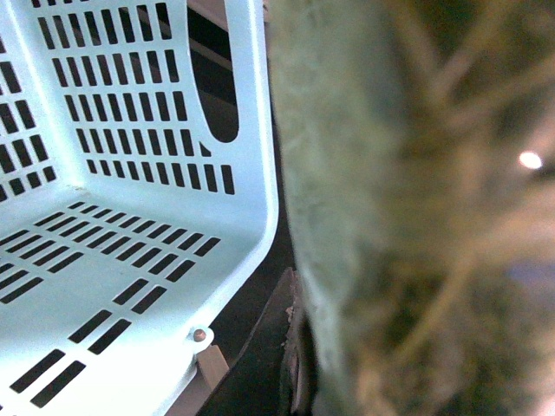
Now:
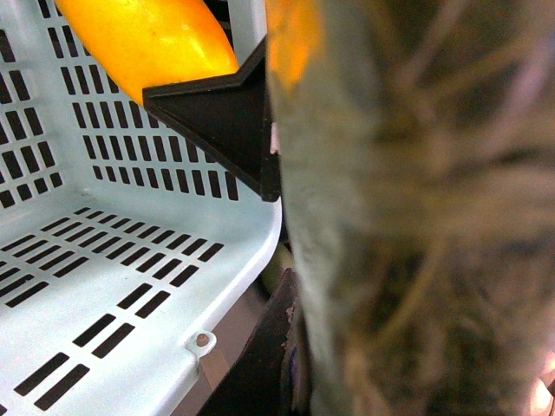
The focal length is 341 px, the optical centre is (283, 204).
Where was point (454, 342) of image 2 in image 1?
moved
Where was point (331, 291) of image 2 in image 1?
moved
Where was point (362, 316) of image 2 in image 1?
moved
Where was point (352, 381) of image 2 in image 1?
moved
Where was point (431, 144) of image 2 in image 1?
moved
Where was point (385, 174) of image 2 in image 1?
moved
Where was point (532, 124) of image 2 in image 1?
out of view
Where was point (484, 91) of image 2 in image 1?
moved
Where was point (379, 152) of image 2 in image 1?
moved
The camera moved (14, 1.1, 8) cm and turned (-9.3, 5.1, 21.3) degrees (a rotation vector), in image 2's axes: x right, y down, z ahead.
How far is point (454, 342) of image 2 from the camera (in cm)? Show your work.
Same point in image 1: it moved, so can't triangulate
Depth by eye ≈ 6.7 cm
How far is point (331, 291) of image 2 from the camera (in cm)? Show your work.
Same point in image 1: it moved, so can't triangulate
Depth by eye ≈ 7.1 cm
